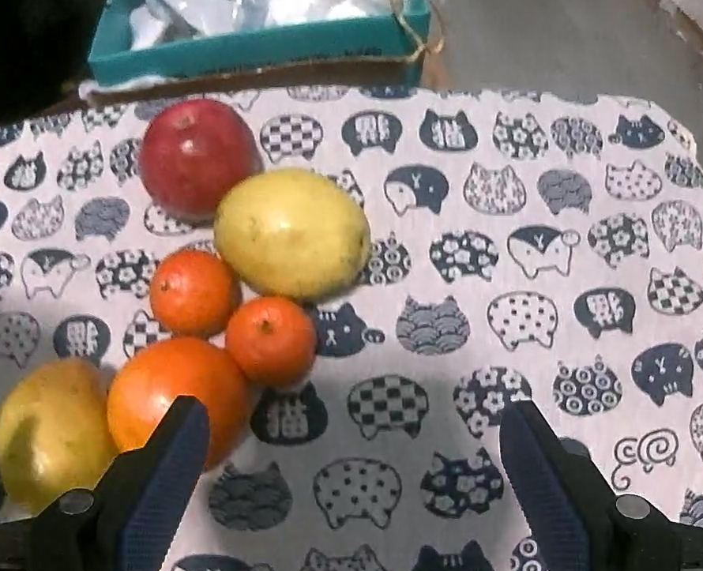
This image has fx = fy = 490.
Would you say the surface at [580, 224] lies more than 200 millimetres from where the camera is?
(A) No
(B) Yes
B
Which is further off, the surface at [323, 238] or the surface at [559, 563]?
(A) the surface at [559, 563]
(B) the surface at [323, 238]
B
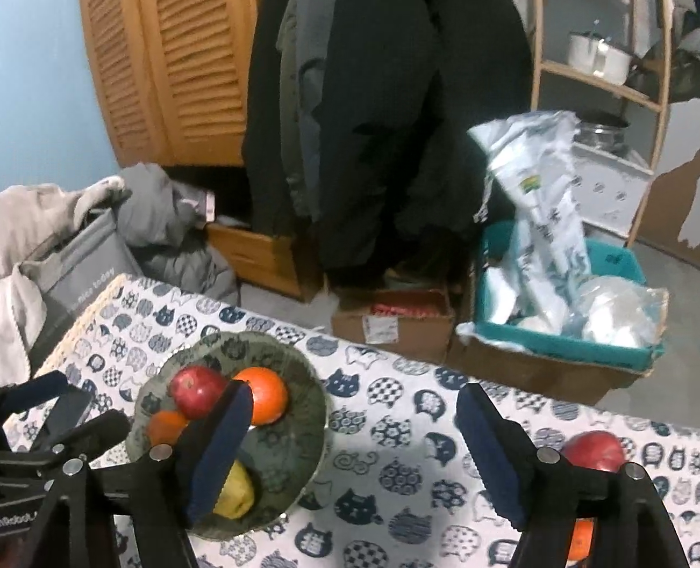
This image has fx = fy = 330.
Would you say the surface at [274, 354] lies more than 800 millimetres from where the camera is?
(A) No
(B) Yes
A
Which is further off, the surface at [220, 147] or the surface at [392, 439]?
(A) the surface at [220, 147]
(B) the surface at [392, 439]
A
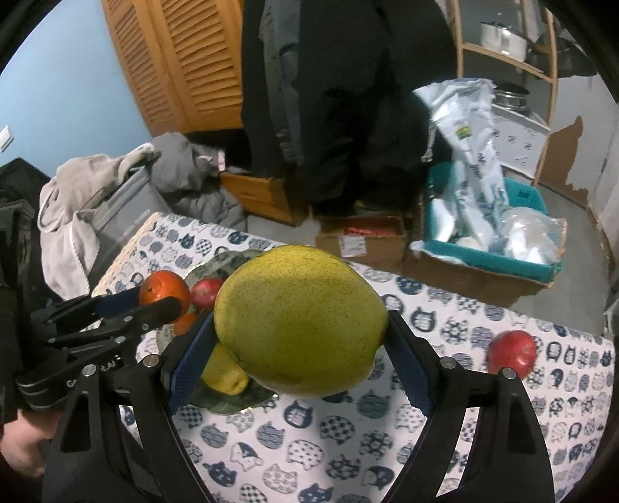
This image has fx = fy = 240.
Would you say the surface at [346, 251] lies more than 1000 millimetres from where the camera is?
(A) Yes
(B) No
B
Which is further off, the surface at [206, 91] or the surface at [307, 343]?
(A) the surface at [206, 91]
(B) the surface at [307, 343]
A
